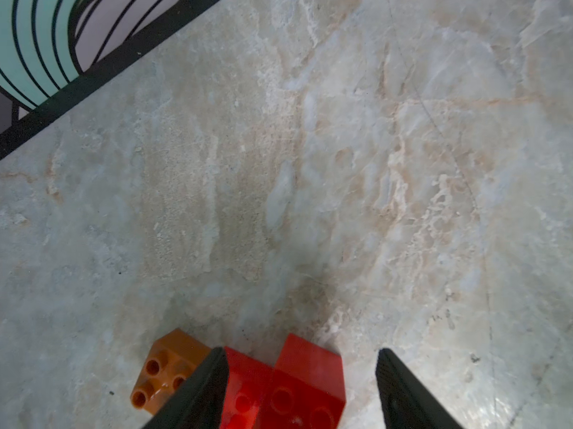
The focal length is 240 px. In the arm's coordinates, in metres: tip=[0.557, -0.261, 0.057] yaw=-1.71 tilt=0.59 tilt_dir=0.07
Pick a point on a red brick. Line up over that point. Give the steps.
Red brick: at (295, 393)
Going straight down, the gripper lands at: (311, 321)
Gap right in the image ~ -0.003 m
Gap up in the image ~ -0.017 m
Image right, in the arm's axes = (cos(yaw), sin(yaw)) = (cos(-1.71), sin(-1.71)) = (-0.139, -0.990)
Image up, in the arm's axes = (-sin(yaw), cos(yaw)) = (0.990, -0.139)
Move = gap right * image right + gap up * image up = -0.003 * (-0.139, -0.990) + (-0.017) * (0.990, -0.139) = (-0.016, 0.005) m
Target = tip + move = (0.557, -0.261) + (-0.016, 0.005) = (0.541, -0.256) m
Distance to move = sqrt((-0.016)**2 + 0.005**2) = 0.017 m
Already lined up (within 0.02 m)? 0.017 < 0.02, so yes
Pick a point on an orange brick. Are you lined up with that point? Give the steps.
Orange brick: at (162, 370)
Going straight down, the gripper lands at: (311, 321)
Gap right in the image ~ -0.076 m
Gap up in the image ~ -0.021 m
Image right, in the arm's axes = (cos(yaw), sin(yaw)) = (cos(-1.71), sin(-1.71)) = (-0.139, -0.990)
Image up, in the arm's axes = (-sin(yaw), cos(yaw)) = (0.990, -0.139)
Move = gap right * image right + gap up * image up = -0.076 * (-0.139, -0.990) + (-0.021) * (0.990, -0.139) = (-0.010, 0.078) m
Target = tip + move = (0.557, -0.261) + (-0.010, 0.078) = (0.547, -0.183) m
Distance to move = sqrt((-0.010)**2 + 0.078**2) = 0.079 m
Lined up (within 0.02 m)? 0.079 >= 0.02, so no
